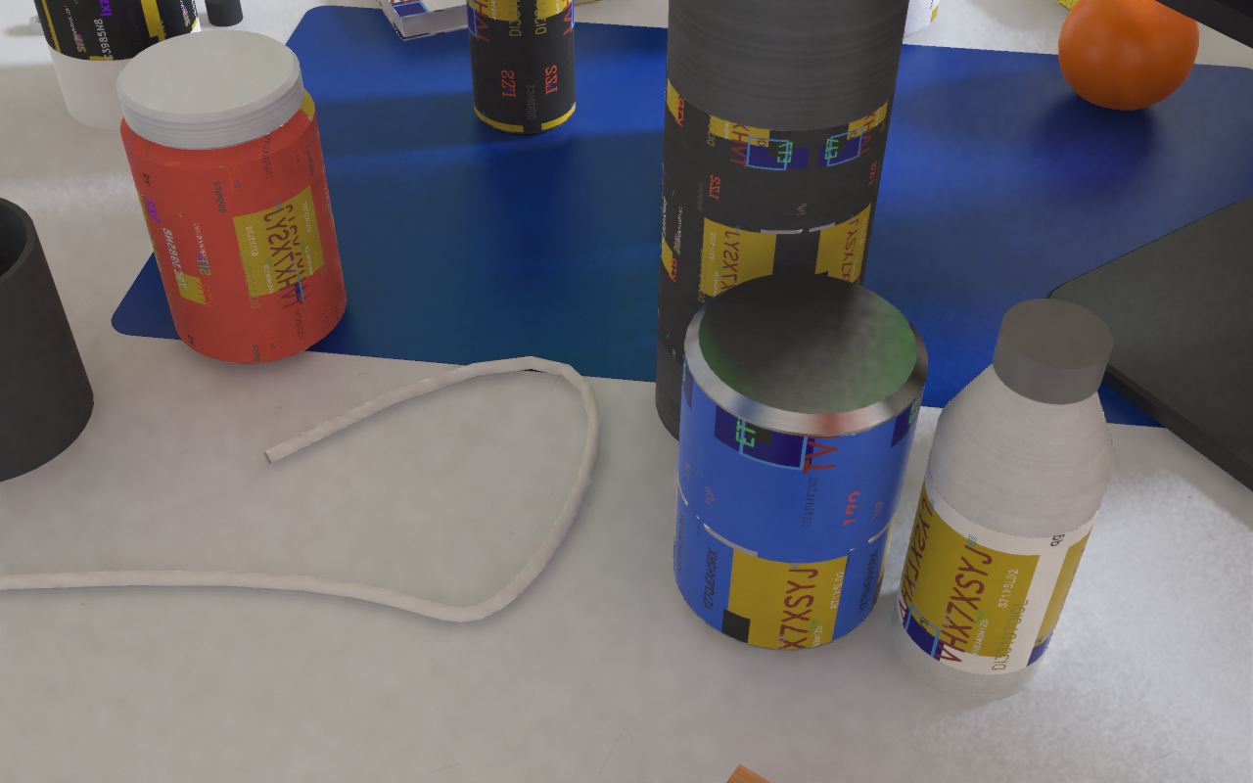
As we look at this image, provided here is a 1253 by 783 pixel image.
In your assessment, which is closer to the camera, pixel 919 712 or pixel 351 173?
pixel 919 712

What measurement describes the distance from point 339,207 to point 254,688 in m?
0.28

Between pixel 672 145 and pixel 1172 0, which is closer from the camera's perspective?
pixel 672 145

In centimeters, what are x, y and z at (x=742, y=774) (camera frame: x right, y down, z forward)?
(3.4, 11.1, 38.9)

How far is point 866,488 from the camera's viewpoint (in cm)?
40.4

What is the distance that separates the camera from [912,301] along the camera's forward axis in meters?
0.60

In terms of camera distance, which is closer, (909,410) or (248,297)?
(909,410)

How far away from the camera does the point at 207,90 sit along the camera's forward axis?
1.610 feet

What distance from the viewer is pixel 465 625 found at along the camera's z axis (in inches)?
18.20

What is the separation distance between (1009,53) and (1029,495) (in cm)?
45.7

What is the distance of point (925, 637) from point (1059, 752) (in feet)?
0.18

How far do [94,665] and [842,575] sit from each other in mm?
250

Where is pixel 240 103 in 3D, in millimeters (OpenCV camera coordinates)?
(-139, -104, 484)

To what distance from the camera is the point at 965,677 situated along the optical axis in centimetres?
43.5

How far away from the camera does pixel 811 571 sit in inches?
16.66

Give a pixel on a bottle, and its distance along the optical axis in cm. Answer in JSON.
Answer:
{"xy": [1006, 506], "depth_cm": 38.0}

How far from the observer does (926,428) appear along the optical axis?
1.762ft

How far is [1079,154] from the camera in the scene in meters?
0.69
